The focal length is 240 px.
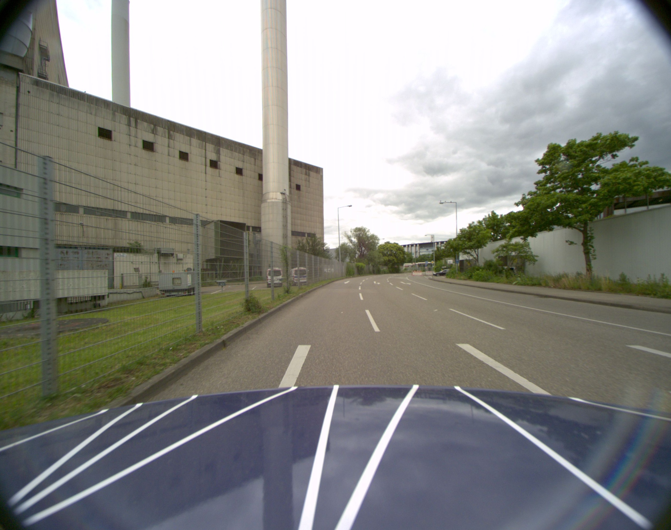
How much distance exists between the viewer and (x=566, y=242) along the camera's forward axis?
730 inches

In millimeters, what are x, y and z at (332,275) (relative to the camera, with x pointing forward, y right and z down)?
(29303, -614, 926)

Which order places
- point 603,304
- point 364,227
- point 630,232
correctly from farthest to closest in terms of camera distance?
1. point 364,227
2. point 630,232
3. point 603,304

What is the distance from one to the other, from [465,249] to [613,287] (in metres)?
18.6

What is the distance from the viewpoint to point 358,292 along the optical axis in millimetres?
16287

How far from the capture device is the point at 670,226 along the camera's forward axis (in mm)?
12178

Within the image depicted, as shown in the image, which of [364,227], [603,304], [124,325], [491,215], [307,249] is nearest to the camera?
[124,325]

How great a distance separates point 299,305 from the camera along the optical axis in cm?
1071

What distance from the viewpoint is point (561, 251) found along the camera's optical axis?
19.0 meters

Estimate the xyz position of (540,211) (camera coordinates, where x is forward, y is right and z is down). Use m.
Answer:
(14.21, 12.28, -3.41)

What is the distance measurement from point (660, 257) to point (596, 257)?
3546 millimetres

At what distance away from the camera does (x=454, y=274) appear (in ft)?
114

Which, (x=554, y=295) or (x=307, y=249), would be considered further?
(x=307, y=249)

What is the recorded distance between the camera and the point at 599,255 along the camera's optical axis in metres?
15.9

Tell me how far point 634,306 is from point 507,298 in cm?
440

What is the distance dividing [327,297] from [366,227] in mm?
61513

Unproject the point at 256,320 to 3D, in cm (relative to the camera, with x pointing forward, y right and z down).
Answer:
(685, -233, 153)

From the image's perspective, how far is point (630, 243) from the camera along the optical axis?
14.0 metres

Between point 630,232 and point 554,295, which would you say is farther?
point 630,232

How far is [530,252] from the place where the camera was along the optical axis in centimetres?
2101

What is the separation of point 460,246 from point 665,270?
18.2 m

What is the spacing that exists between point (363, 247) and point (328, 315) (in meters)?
62.6

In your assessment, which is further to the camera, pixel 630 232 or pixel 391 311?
pixel 630 232
